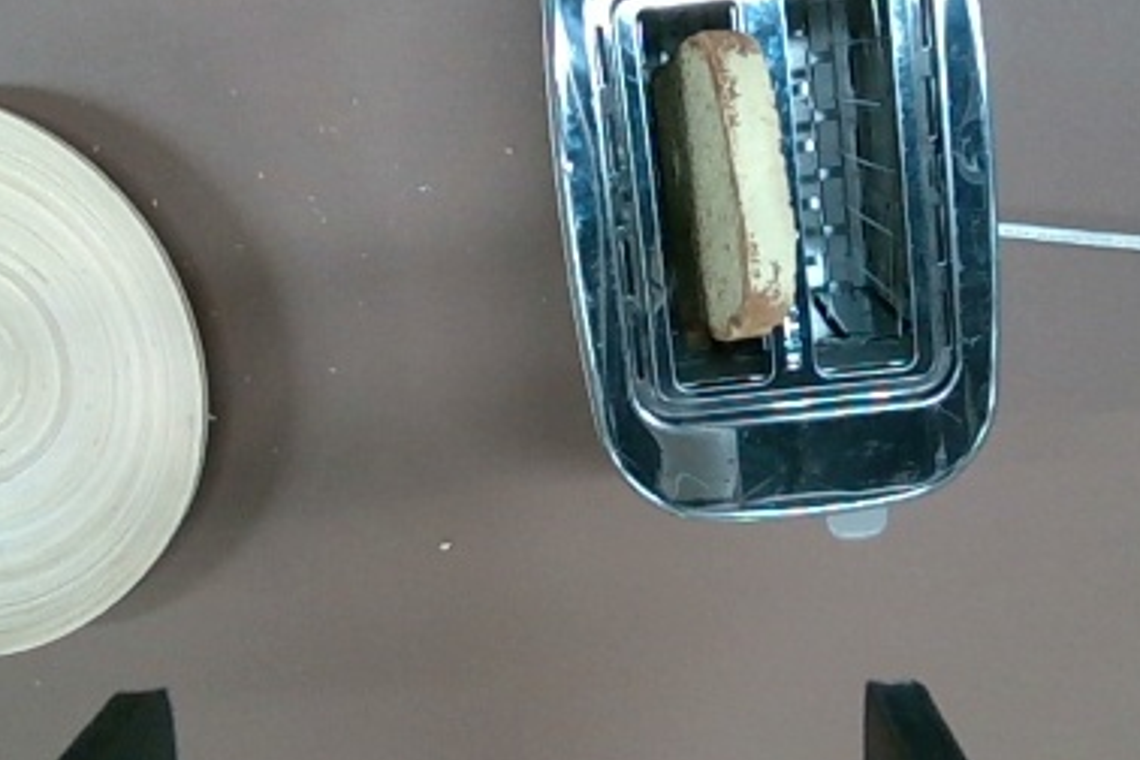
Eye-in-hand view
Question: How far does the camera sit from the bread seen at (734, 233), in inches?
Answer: 15.6

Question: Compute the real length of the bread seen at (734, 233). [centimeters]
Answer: 10.6

